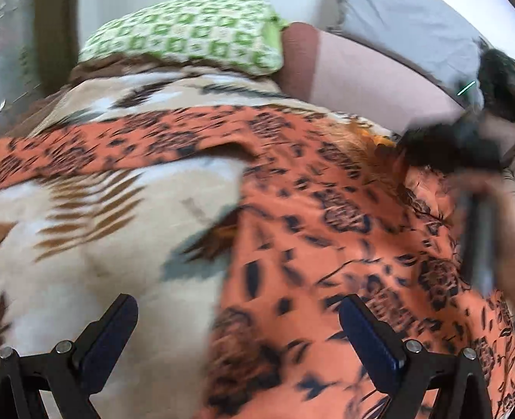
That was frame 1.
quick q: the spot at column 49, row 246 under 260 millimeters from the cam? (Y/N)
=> Y
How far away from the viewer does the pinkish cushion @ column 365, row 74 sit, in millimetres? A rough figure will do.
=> about 503 millimeters
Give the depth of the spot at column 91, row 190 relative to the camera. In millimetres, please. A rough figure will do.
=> about 202 millimeters
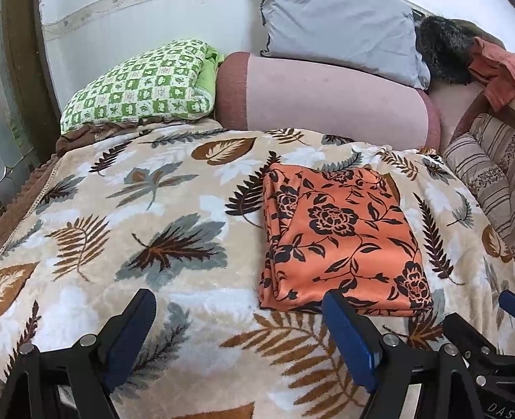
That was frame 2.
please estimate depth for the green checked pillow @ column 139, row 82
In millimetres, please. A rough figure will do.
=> about 538 millimeters
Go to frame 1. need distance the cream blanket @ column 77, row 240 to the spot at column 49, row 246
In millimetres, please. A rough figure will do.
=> about 31 millimeters
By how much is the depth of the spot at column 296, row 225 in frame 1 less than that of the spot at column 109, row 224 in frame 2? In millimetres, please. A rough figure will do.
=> 126 millimeters
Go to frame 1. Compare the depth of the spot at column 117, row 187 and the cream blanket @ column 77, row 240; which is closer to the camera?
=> the cream blanket @ column 77, row 240
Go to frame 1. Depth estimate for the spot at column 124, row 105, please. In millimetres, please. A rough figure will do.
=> about 355 millimeters
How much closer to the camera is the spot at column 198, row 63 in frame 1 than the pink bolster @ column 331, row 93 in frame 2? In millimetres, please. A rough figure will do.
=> 203 millimeters
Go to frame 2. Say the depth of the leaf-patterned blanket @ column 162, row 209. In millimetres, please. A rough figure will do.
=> about 384 millimeters
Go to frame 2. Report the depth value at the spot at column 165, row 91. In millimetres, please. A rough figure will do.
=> about 541 millimeters
